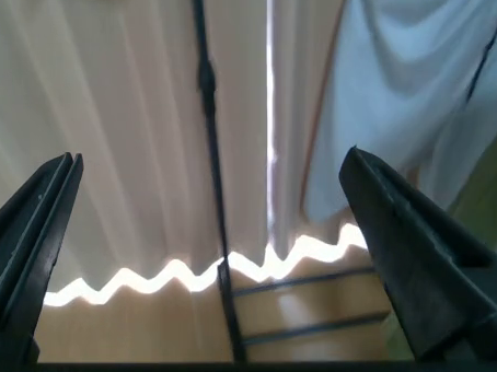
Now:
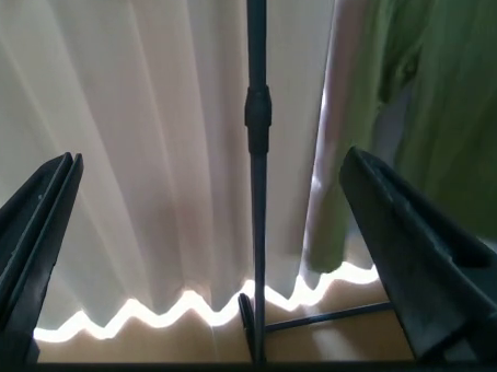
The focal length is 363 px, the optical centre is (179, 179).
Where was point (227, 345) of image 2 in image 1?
[205, 309]
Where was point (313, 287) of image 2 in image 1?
[283, 258]
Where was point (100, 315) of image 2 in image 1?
[96, 280]
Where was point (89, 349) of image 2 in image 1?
[83, 314]
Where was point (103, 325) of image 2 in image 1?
[98, 289]
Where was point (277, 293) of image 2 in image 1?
[251, 262]
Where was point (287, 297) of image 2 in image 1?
[259, 265]
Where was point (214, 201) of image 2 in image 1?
[189, 171]
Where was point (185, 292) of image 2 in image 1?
[170, 261]
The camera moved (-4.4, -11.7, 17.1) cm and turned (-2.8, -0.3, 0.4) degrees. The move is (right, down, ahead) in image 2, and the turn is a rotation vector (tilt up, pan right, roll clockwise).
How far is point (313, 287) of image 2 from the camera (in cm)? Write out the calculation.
In image 1: (283, 258)
Lens distortion: small
Without the rotation = (283, 258) rotated by (2.8, 0.3, -0.4) degrees = (285, 239)
Disparity in y = 239 − 287 = -48 px
Pixels from centre = 239 − 179 = 60 px
Depth = (focal length × move down − pixels from centre × move ahead) ÷ disparity = (363 × (-11.7) − 60 × 17.1) ÷ (-48) = (-4247.1 − 1026) ÷ (-48) = -5273.1 ÷ (-48) = 109.9 cm
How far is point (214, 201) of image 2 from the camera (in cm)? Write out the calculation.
In image 1: (189, 171)
Lens distortion: small
Without the rotation = (189, 171) rotated by (2.8, 0.3, -0.4) degrees = (191, 153)
Disparity in y = 153 − 201 = -48 px
Pixels from centre = 153 − 179 = -26 px
Depth = (focal length × move down − pixels from centre × move ahead) ÷ disparity = (363 × (-11.7) − (-26) × 17.1) ÷ (-48) = (-4247.1 − (-444.6)) ÷ (-48) = -3802.5 ÷ (-48) = 79.2 cm
